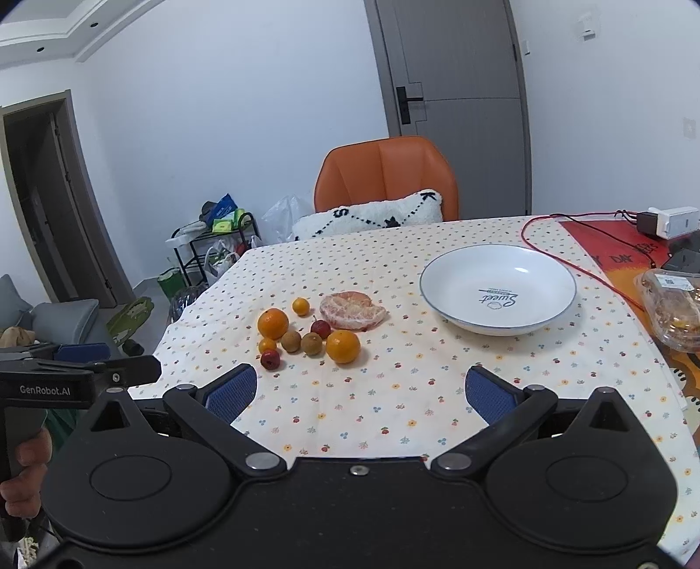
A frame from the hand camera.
closest between the white bowl and the small red fruit @ (271, 356)	The small red fruit.
the orange @ (344, 342) aperture needed	38 mm.
farther from camera (the orange @ (344, 342) vs the white cushion)	The white cushion.
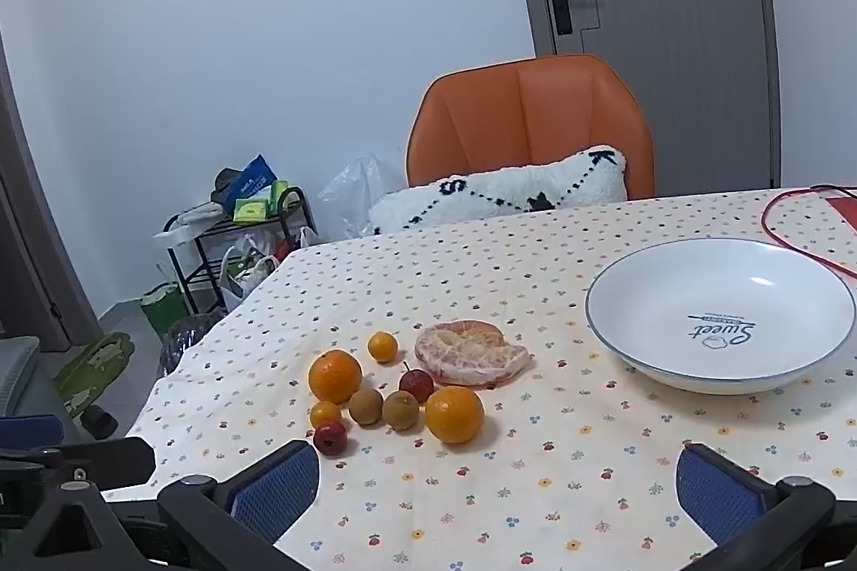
closest between the orange @ (455, 407) and the white cushion	The orange.
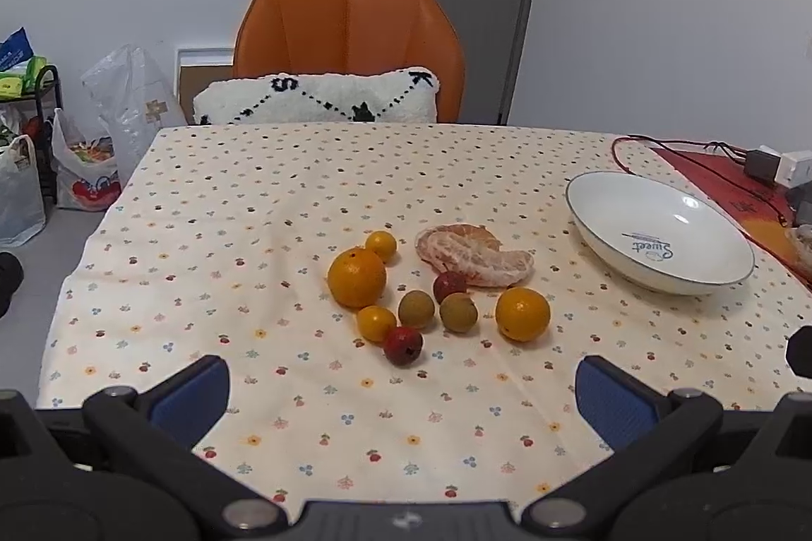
closest between the white cushion and the red fruit @ (405, 342)	The red fruit.
